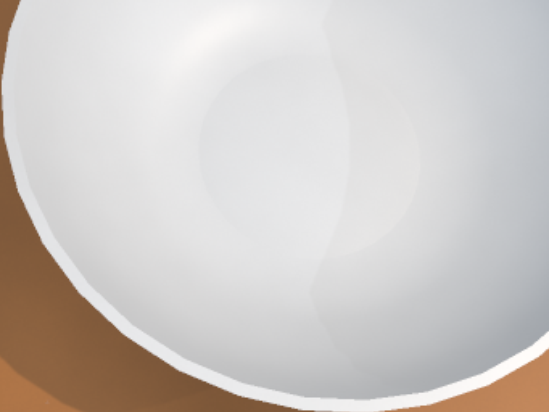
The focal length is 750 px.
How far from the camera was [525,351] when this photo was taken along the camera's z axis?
0.18m

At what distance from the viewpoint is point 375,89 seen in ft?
0.83

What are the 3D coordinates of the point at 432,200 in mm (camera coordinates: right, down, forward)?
(50, -2, 240)

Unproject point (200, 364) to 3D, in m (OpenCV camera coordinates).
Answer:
(-0.017, 0.037, 0.172)

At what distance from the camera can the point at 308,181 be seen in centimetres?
23.9

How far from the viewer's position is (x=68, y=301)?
0.22 meters

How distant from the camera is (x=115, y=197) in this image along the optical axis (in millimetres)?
216

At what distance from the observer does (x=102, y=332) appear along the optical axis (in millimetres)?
219

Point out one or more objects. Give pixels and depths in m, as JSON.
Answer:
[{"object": "bowl", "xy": [327, 129], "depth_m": 0.246}]

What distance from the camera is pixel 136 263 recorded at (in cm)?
20.4

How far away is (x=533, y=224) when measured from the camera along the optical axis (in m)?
0.22
